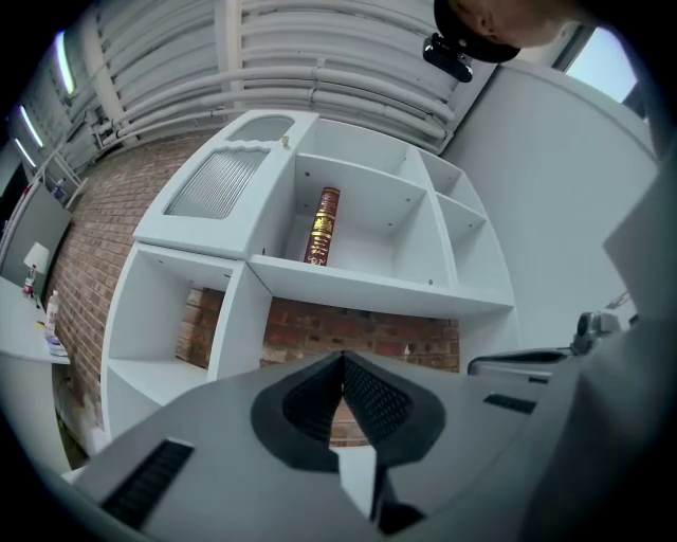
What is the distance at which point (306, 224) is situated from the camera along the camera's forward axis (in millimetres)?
561

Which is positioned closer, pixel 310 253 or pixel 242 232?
pixel 242 232

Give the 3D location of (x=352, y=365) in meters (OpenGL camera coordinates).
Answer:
(0.008, -0.062, -0.095)

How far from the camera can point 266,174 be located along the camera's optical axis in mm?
284

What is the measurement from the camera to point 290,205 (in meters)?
0.444

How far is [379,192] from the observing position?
1.449 feet

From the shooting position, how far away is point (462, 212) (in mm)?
448

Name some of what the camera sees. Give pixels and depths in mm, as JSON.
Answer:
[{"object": "book", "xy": [323, 224], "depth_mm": 368}]

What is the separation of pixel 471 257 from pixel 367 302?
18.33 inches

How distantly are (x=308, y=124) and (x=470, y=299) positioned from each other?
2.247 ft

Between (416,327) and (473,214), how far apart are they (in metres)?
0.465

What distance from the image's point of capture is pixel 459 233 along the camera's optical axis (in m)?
0.540

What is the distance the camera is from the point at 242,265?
0.732 ft

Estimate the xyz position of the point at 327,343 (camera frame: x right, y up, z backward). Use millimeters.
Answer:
(-40, -233, -486)

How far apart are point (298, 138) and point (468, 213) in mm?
589

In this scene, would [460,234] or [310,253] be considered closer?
[310,253]

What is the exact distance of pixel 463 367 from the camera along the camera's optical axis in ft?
1.478
